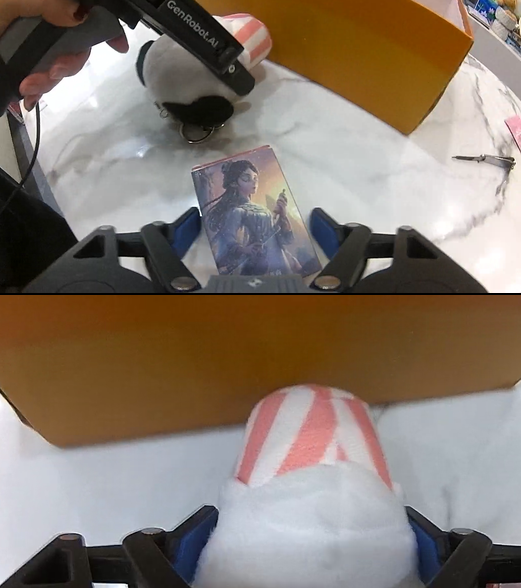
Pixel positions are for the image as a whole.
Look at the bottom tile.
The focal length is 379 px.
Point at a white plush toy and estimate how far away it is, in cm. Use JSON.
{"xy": [308, 542], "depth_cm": 8.8}
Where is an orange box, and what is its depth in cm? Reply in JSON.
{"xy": [258, 310], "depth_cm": 11.4}
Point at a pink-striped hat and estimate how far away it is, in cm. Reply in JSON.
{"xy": [308, 436], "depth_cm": 10.9}
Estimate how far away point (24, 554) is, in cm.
13.1
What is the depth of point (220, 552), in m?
0.091
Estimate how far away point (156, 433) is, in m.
0.169
